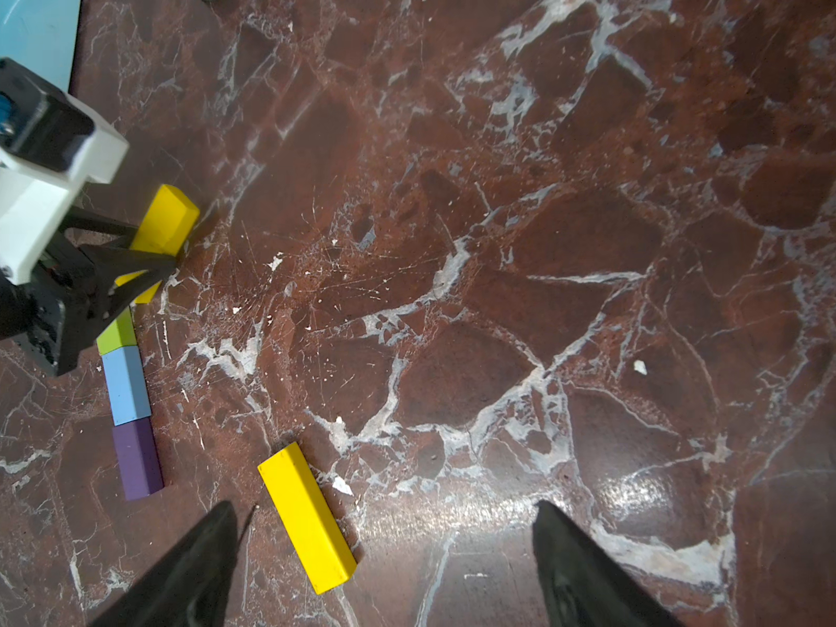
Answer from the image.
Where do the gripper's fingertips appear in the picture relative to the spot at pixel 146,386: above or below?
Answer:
below
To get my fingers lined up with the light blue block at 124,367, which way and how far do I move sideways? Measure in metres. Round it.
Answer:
0.23 m to the left
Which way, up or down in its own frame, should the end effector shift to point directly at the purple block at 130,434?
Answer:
down
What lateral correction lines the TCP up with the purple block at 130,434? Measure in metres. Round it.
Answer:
0.22 m to the left
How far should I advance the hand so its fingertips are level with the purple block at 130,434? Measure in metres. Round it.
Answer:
approx. 0.16 m
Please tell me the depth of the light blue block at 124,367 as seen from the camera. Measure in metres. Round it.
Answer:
approx. 0.31 m
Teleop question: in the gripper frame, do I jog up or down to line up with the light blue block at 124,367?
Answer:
down
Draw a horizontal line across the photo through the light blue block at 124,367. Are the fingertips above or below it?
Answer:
below
